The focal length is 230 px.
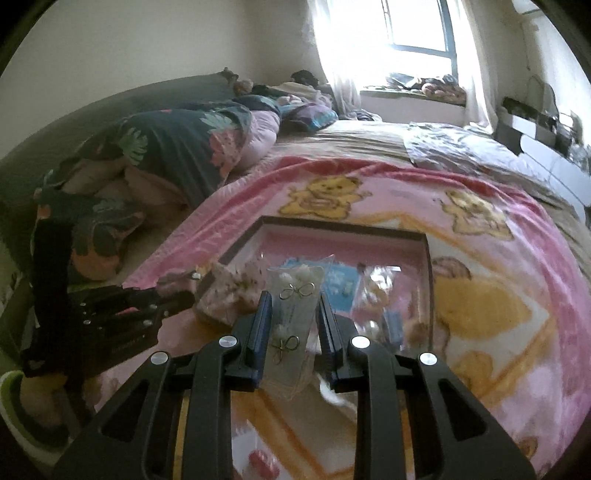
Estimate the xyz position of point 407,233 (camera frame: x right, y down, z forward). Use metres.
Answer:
(0.187, -0.015, 0.336)

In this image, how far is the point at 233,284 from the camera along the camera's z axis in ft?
1.011

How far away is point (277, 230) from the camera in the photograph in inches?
16.97

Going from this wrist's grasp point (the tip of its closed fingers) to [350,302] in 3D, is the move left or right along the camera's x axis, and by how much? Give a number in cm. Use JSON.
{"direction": "right", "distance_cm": 7.4}

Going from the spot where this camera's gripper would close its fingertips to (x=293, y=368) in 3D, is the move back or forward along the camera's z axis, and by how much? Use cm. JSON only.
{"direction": "back", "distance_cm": 2.7}

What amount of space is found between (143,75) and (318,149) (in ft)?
4.885

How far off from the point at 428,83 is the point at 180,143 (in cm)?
277.2

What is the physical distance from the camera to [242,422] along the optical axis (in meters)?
0.173

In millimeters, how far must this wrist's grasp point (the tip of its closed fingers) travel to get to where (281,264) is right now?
237

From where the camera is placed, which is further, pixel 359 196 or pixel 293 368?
pixel 359 196

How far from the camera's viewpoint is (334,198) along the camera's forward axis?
1.707ft

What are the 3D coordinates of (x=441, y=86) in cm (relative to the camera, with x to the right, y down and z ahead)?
(168.9, -177.1, 168.8)

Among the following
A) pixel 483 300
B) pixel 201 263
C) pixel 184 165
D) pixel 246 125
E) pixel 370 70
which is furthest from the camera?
pixel 370 70

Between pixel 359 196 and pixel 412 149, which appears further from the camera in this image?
pixel 412 149

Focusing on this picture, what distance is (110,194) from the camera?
0.502 metres

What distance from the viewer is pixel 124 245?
48.2 centimetres

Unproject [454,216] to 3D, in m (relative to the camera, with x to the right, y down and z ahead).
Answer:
(0.351, -0.057, 0.400)

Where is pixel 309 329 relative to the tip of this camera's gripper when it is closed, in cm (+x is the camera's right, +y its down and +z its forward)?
(0.7, 0.8, -1.9)

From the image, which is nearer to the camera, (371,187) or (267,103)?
(371,187)

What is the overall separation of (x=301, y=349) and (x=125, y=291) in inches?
7.23

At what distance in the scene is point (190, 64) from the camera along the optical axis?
1387mm

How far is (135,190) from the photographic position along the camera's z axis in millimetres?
518

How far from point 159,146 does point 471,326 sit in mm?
677

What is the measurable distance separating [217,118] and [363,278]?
58.0cm

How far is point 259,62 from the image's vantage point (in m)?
2.142

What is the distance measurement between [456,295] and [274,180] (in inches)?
21.24

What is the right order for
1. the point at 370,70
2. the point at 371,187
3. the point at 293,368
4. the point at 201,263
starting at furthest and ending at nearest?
the point at 370,70 > the point at 371,187 > the point at 201,263 > the point at 293,368
